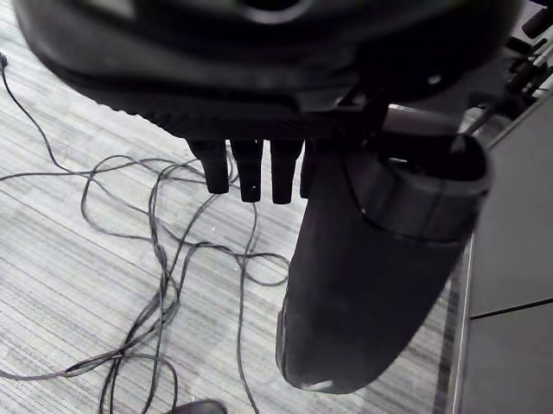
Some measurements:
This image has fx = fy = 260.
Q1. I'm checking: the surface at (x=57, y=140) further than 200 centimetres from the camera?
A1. No

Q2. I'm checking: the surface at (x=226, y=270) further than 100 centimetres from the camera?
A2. No

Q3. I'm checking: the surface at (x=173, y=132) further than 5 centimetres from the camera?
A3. Yes

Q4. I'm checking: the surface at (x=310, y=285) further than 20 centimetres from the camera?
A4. No

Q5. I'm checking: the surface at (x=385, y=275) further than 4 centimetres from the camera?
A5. Yes

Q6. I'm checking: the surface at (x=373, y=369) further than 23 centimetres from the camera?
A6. No

